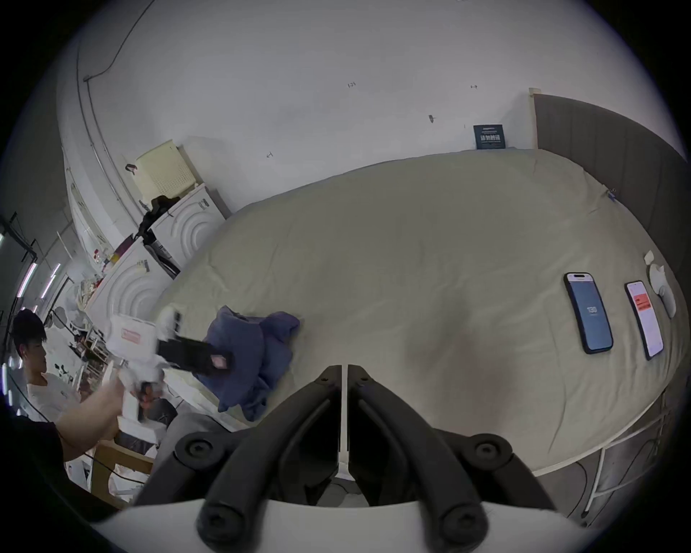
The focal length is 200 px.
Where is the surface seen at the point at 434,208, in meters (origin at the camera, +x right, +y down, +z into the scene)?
(0.234, -0.179, 0.485)

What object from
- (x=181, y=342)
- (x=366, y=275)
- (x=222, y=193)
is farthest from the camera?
(x=222, y=193)

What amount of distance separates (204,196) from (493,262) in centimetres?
173.0

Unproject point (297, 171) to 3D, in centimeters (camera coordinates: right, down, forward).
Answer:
(-31.0, -67.4, 116.9)

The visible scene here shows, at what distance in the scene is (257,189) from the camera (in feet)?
4.322

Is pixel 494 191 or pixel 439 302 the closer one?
pixel 439 302

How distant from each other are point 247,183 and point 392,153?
3.384 feet

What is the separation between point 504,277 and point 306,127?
119.3 centimetres

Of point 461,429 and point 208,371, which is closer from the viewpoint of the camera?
point 461,429

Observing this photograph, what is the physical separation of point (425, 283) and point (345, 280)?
0.156 meters

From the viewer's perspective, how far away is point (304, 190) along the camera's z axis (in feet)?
3.466

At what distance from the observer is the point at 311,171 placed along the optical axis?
115.6 centimetres

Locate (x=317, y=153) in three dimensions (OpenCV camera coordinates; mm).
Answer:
(-168, -730, 1063)

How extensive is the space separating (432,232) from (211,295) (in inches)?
26.82

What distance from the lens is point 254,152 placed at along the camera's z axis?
3.631 feet

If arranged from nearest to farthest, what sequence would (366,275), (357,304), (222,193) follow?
(357,304) → (366,275) → (222,193)

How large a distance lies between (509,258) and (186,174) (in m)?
1.933

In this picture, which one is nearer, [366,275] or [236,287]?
[366,275]

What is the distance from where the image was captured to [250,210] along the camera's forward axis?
3.967 ft

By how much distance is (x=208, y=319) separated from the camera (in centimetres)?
49.7

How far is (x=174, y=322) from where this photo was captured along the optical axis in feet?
0.837

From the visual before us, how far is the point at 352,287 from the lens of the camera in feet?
1.283

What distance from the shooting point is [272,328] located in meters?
0.343
